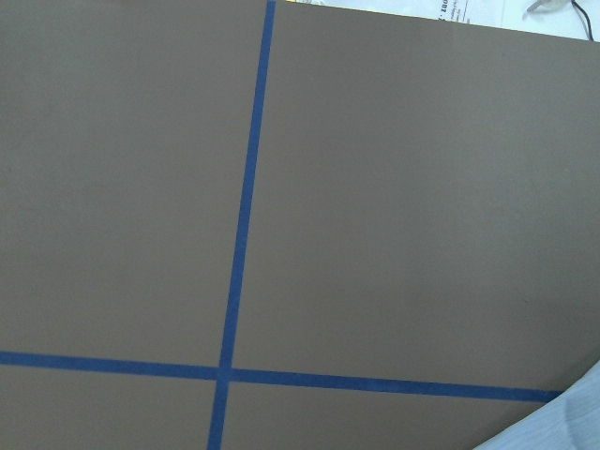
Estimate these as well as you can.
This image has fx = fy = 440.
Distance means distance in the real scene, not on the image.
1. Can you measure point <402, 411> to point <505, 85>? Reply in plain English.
Point <402, 411> and point <505, 85> are 13.9 inches apart.
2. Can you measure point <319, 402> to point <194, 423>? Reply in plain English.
Point <319, 402> and point <194, 423> are 3.8 inches apart.
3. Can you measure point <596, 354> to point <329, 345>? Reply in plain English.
Point <596, 354> and point <329, 345> are 9.2 inches apart.
